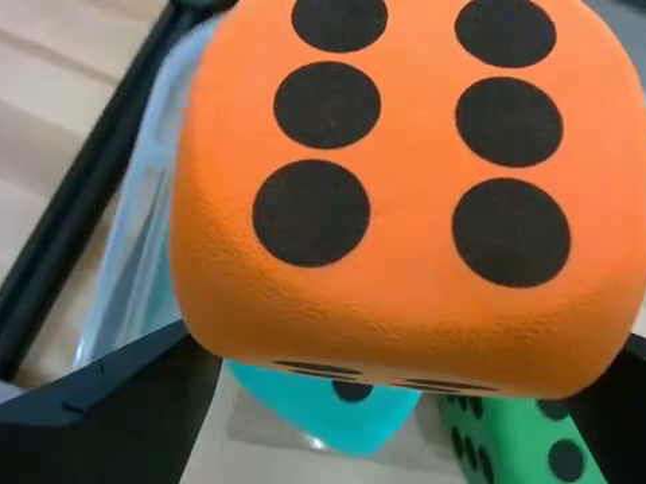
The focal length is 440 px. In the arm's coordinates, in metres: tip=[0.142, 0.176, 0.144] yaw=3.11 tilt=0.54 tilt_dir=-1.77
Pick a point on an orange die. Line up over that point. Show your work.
Orange die: at (415, 203)
Where the gripper would land: (385, 321)
Error right in the picture ≈ -0.006 m (as if seen from straight overhead; perspective puts the point's pixel right of the landing spot)
Error up in the picture ≈ 0.016 m
Picture right, in the arm's axes = (cos(yaw), sin(yaw)) = (cos(3.11), sin(3.11)) = (-1.000, 0.032)
Picture up, in the arm's axes = (-sin(yaw), cos(yaw)) = (-0.032, -1.000)
Move = error right × picture right + error up × picture up = -0.006 × (-1.000, 0.032) + 0.016 × (-0.032, -1.000) = (0.005, -0.016) m
New position = tip + move = (0.142, 0.176) + (0.005, -0.016) = (0.147, 0.160) m
Length of the move = √(0.005² + (-0.016)²) = 0.017 m
Already lined up (within 0.02 m)? 0.017 < 0.02, so yes
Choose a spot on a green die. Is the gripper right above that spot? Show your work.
Green die: at (520, 445)
Where the gripper would land: (385, 321)
Error right in the picture ≈ 0.071 m
Error up in the picture ≈ -0.051 m
Picture right, in the arm's axes = (cos(yaw), sin(yaw)) = (cos(3.11), sin(3.11)) = (-1.000, 0.032)
Picture up, in the arm's axes = (-sin(yaw), cos(yaw)) = (-0.032, -1.000)
Move = error right × picture right + error up × picture up = 0.071 × (-1.000, 0.032) + (-0.051) × (-0.032, -1.000) = (-0.069, 0.053) m
New position = tip + move = (0.142, 0.176) + (-0.069, 0.053) = (0.073, 0.229) m
Length of the move = √((-0.069)² + 0.053²) = 0.087 m
Lined up (within 0.02 m)? 0.087 ≥ 0.02, so no
